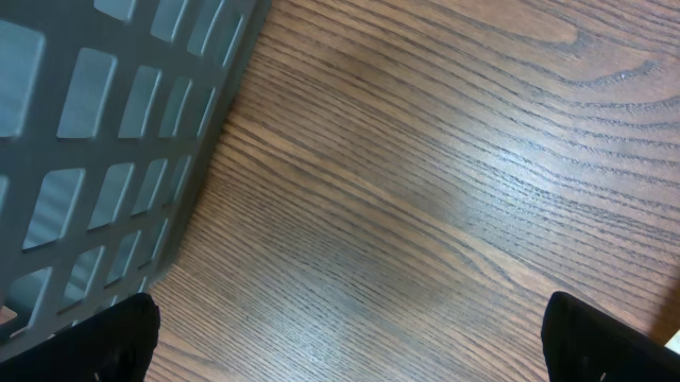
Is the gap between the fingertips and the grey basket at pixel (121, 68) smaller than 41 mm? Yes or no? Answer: no
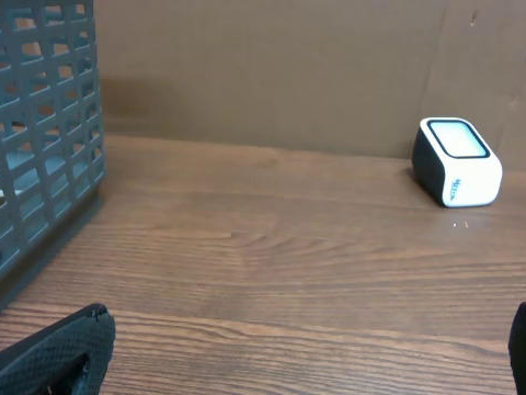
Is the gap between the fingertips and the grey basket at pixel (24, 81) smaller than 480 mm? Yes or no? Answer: yes
